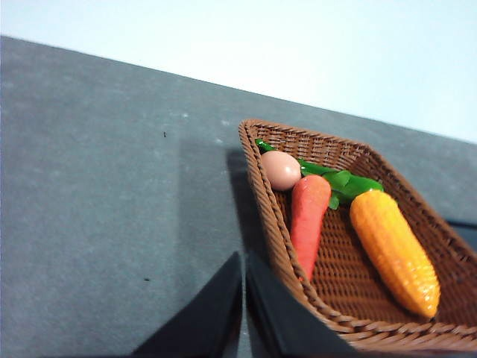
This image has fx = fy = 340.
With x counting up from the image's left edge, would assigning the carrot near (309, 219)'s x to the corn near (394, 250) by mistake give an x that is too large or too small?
Too small
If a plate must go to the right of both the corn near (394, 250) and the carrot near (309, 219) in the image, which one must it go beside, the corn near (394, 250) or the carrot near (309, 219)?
The corn
